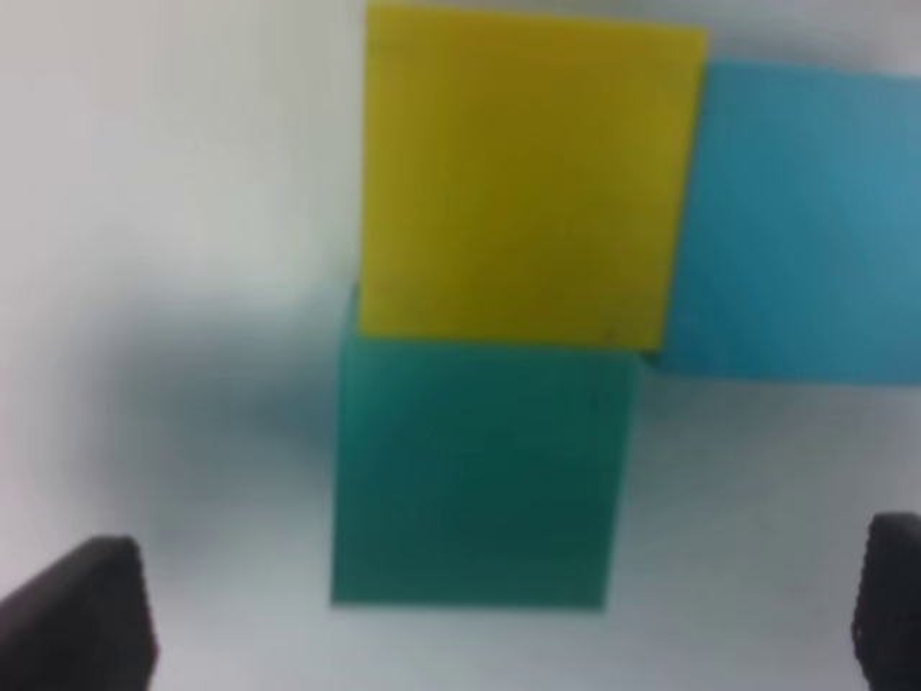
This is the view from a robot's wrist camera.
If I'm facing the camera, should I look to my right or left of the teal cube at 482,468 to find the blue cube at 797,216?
left

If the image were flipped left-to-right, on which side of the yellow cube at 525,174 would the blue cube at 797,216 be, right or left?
left

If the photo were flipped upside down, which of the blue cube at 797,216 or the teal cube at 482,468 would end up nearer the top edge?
the teal cube

